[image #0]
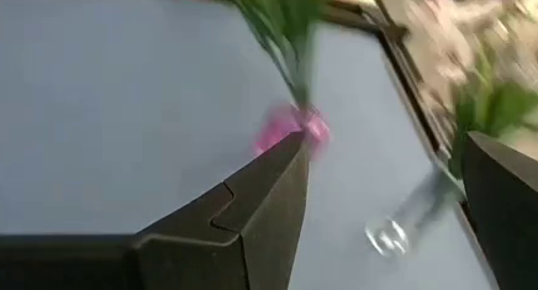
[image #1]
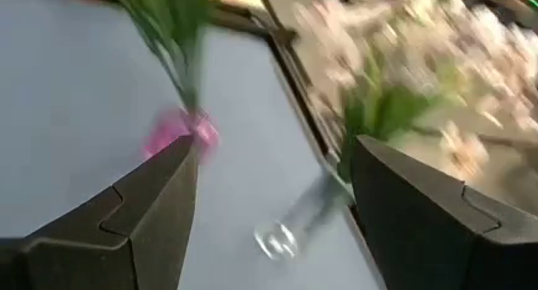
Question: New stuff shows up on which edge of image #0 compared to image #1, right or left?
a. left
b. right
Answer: a

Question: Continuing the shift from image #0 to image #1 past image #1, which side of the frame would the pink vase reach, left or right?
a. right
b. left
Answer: b

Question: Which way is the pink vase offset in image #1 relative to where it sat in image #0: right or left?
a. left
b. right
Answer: a

